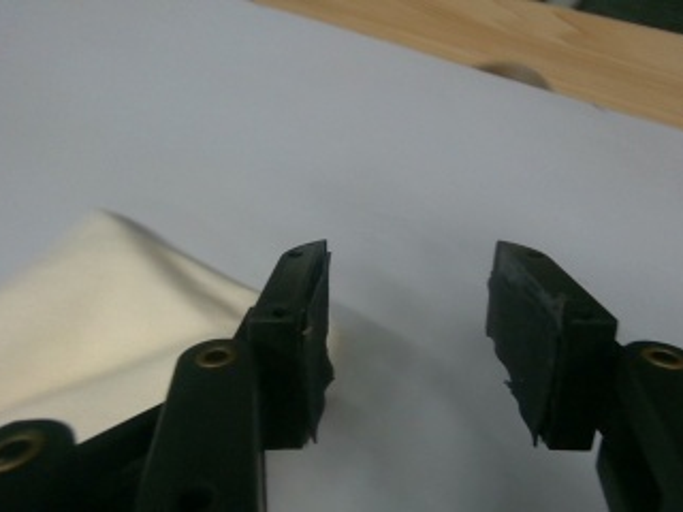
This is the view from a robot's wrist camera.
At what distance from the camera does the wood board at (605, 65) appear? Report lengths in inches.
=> Looks like 9.7 inches.
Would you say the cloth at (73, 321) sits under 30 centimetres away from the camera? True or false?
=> True
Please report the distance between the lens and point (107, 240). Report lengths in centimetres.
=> 19.9 centimetres from the camera.
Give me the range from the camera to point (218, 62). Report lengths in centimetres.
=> Somewhere near 25.5 centimetres.
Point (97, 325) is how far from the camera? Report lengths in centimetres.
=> It's roughly 17.8 centimetres from the lens.
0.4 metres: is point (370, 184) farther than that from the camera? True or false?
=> False
